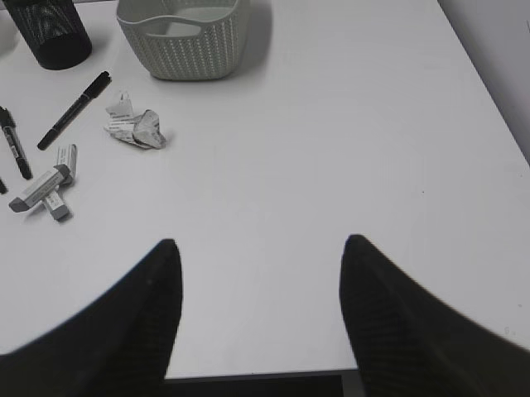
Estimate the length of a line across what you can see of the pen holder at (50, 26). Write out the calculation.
Physical size ≈ 7.6 cm
Edge pixels: (24, 39), (78, 14)
Apparent size = √((78 - 24)² + (39 - 14)²) = 60 px
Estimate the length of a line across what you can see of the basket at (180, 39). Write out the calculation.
Physical size ≈ 14.0 cm
Edge pixels: (127, 40), (244, 40)
Apparent size = 244 - 127 = 117 px
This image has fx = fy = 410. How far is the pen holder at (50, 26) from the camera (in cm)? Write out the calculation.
Depth = focal length · physical size / apparent size = 410 · 7.6 / 60 = 51.9 cm
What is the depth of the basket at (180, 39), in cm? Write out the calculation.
Depth = focal length · physical size / apparent size = 410 · 14.0 / 117 = 49.1 cm
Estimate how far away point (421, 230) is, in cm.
38.1
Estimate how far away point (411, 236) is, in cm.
37.8
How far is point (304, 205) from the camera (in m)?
0.41
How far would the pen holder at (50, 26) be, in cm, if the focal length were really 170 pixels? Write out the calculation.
Depth = focal length · physical size / apparent size = 170 · 7.6 / 60 = 21.5 cm
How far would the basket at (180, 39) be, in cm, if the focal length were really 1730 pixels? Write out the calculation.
Depth = focal length · physical size / apparent size = 1730 · 14.0 / 117 = 207.0 cm
